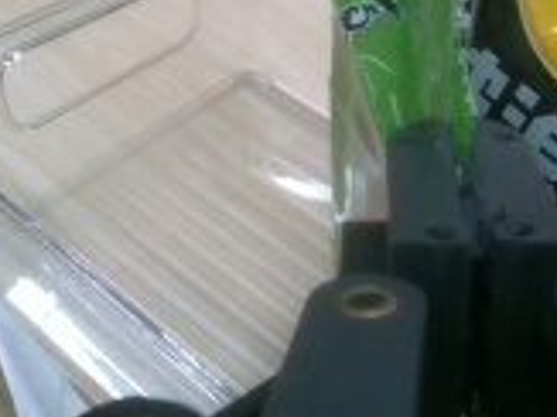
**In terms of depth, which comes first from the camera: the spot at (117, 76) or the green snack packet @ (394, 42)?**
The green snack packet @ (394, 42).

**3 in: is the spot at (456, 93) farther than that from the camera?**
Yes.

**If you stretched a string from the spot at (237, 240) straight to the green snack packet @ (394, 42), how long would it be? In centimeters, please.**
14.9 cm.

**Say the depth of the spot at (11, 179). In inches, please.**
10.8 in.

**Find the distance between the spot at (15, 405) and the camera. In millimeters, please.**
241 mm.

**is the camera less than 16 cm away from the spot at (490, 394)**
Yes.

